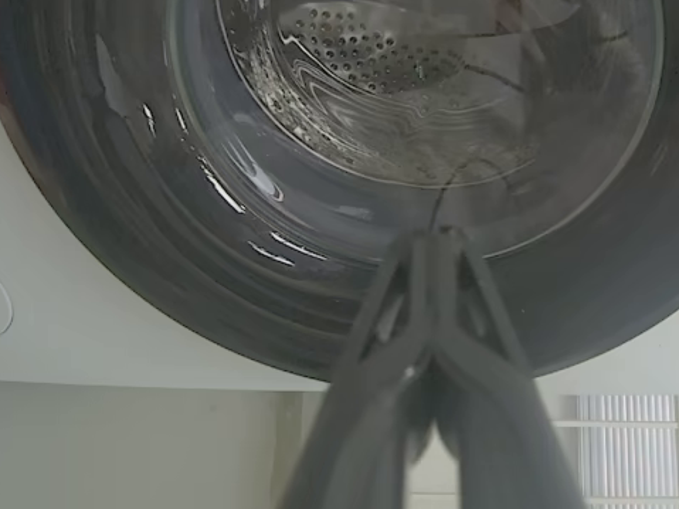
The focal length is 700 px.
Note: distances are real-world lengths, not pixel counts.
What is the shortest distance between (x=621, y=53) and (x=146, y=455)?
1004 millimetres

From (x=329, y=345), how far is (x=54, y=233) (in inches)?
8.88

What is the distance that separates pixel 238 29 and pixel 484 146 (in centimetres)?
18.9

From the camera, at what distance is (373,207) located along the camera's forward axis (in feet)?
1.810

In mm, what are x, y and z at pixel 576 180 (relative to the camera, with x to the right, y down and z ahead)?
(161, -50, 460)

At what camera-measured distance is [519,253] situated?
49.2 centimetres

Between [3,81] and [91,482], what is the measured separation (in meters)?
0.734

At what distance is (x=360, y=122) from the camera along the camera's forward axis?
1.709ft

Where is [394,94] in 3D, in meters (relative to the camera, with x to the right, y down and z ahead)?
(0.039, -0.115, 0.500)

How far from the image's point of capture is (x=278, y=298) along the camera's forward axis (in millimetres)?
524

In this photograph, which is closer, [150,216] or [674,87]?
[674,87]

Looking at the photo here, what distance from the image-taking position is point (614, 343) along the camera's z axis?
482mm

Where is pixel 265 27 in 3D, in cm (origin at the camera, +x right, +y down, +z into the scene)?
(-5.0, -15.5, 48.2)

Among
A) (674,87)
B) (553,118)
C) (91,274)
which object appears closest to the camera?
(674,87)

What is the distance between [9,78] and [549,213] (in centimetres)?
35.0

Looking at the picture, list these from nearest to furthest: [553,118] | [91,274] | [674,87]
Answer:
[674,87] → [553,118] → [91,274]

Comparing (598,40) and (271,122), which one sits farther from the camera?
(271,122)

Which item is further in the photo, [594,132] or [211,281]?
[211,281]

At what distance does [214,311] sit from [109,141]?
0.464ft

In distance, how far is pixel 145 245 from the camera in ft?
1.635

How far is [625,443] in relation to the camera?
2002mm

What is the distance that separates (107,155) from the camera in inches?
18.20

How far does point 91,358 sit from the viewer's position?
2.146 ft
